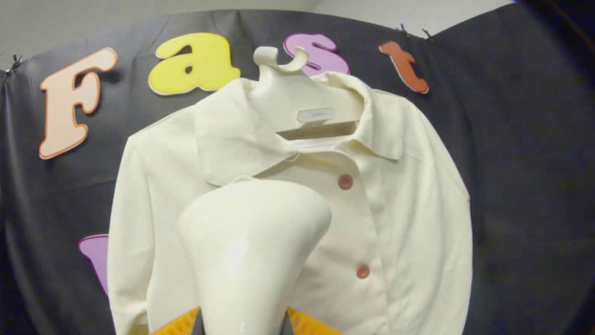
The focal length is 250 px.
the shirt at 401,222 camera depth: 24.3cm
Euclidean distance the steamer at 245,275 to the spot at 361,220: 14.5cm
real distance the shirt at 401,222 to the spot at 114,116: 60.7cm
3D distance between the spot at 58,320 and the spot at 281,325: 68.9cm
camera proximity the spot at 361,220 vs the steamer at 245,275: The steamer at 245,275
